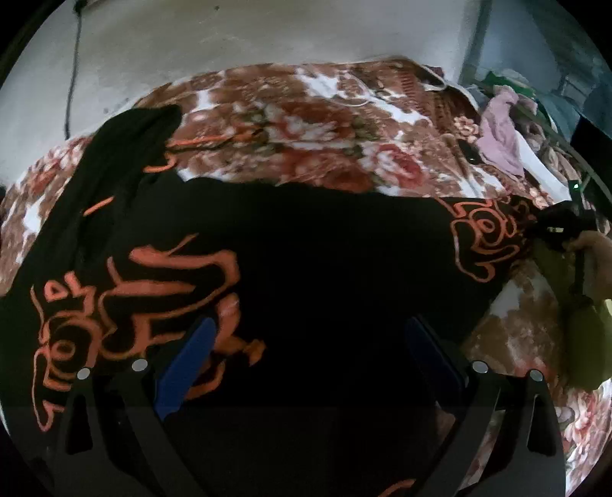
<question>Camera distance of the spot at 184,198?</question>
<answer>24.4 centimeters</answer>
<question>Which of the two, the spot at 446,168 or the spot at 155,243, is further from the camera?</question>
<answer>the spot at 446,168</answer>
<question>how far away is the spot at 137,349 from the camera in this shot</question>
<answer>15.2 centimeters</answer>
<question>Is the spot at 443,329 less than 35 centimeters away from where the picture was taken?</question>
<answer>yes</answer>
<question>whats closer to the camera the spot at 282,64 or the spot at 220,207</question>
<answer>the spot at 220,207</answer>
<question>How far apart, point to point, are the spot at 155,243 and the spot at 282,64?</question>
<answer>48.8 centimeters</answer>
